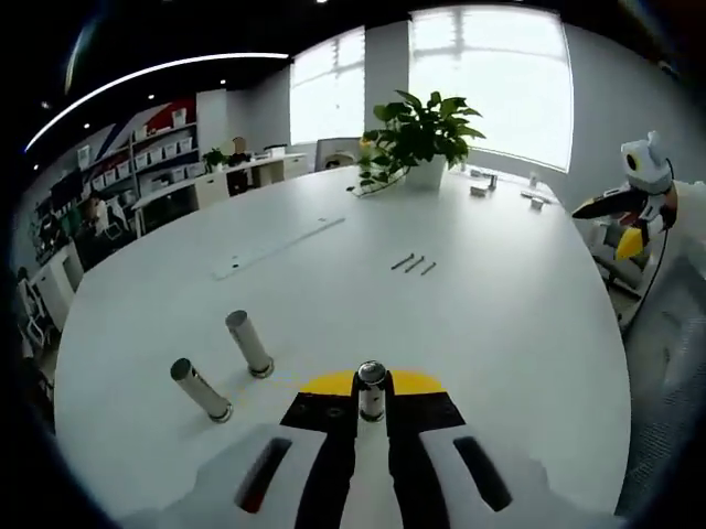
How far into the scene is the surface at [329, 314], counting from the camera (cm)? 25.2 cm
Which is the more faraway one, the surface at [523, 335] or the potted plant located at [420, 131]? the potted plant located at [420, 131]
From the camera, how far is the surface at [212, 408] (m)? 0.126 m
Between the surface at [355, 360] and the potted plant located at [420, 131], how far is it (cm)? 70.0 cm
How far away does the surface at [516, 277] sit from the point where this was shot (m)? 0.308 m
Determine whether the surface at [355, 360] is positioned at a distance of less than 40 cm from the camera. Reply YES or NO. YES
